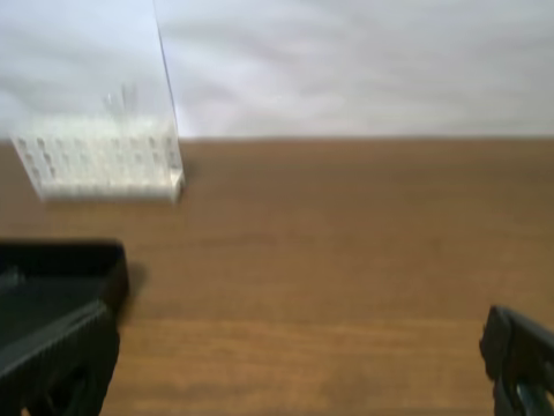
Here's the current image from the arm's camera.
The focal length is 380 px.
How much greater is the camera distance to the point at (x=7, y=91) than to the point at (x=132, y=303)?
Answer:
28.3 cm
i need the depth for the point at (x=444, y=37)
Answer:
52.7 cm
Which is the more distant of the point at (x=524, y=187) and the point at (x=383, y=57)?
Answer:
the point at (x=383, y=57)
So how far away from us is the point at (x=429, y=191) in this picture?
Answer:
47.7 cm
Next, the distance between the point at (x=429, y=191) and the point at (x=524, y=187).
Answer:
12.7 cm
